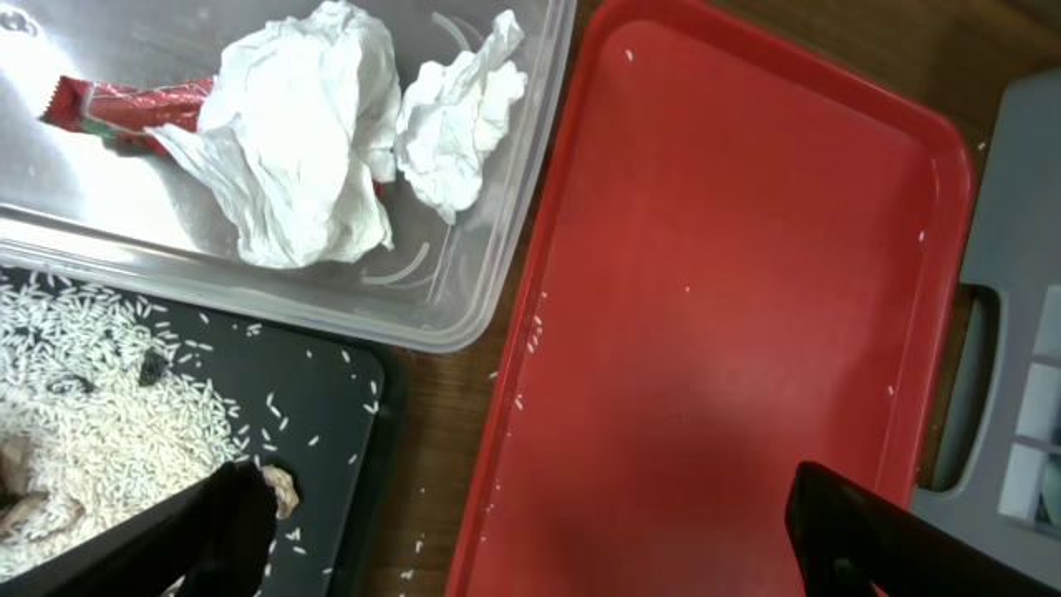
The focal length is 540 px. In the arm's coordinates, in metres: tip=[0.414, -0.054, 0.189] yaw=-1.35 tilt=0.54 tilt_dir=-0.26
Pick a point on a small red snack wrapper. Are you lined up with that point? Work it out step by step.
Small red snack wrapper: at (108, 110)
Where the gripper would land: (429, 368)
Error right in the picture ≈ -0.138 m
Error up in the picture ≈ 0.114 m
Picture right, in the arm's axes = (cos(yaw), sin(yaw)) = (cos(-1.35), sin(-1.35)) = (0.219, -0.976)
Picture up, in the arm's axes = (-sin(yaw), cos(yaw)) = (0.976, 0.219)
Move = error right × picture right + error up × picture up = -0.138 × (0.219, -0.976) + 0.114 × (0.976, 0.219) = (0.081, 0.160) m
Target = tip + move = (0.414, -0.054) + (0.081, 0.160) = (0.495, 0.106) m
Distance to move = √(0.081² + 0.160²) = 0.179 m
Lined up (within 0.02 m)? 0.179 ≥ 0.02, so no
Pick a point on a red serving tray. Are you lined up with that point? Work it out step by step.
Red serving tray: at (741, 272)
Where the gripper would land: (429, 368)
Error right in the picture ≈ 0.192 m
Error up in the picture ≈ 0.057 m
Picture right, in the arm's axes = (cos(yaw), sin(yaw)) = (cos(-1.35), sin(-1.35)) = (0.219, -0.976)
Picture up, in the arm's axes = (-sin(yaw), cos(yaw)) = (0.976, 0.219)
Move = error right × picture right + error up × picture up = 0.192 × (0.219, -0.976) + 0.057 × (0.976, 0.219) = (0.098, -0.175) m
Target = tip + move = (0.414, -0.054) + (0.098, -0.175) = (0.512, -0.229) m
Distance to move = √(0.098² + (-0.175)²) = 0.201 m
Lined up (within 0.02 m)? 0.201 ≥ 0.02, so no
